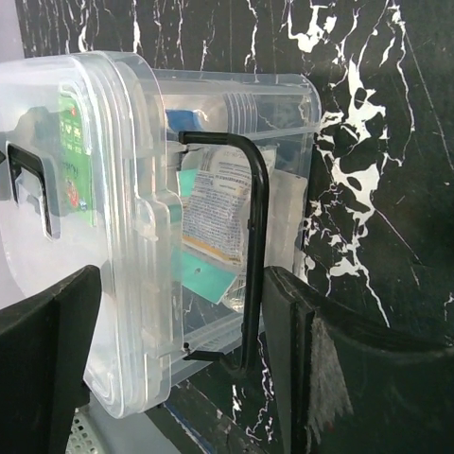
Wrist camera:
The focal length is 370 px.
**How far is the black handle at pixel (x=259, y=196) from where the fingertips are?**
1.7 in

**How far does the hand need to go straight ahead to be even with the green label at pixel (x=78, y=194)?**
1.1 in

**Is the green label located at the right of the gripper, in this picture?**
no

